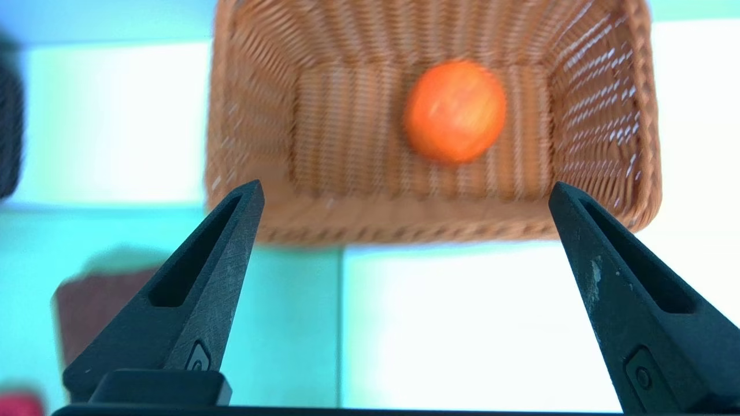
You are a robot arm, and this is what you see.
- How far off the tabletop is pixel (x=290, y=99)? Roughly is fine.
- 1 inch
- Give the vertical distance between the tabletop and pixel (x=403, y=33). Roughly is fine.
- 2 inches
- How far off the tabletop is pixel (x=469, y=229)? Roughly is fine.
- 4 inches
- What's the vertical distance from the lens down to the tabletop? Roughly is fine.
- 13 inches
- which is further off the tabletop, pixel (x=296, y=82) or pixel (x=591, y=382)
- pixel (x=296, y=82)
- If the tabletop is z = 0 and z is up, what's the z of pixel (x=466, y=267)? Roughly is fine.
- 0 inches
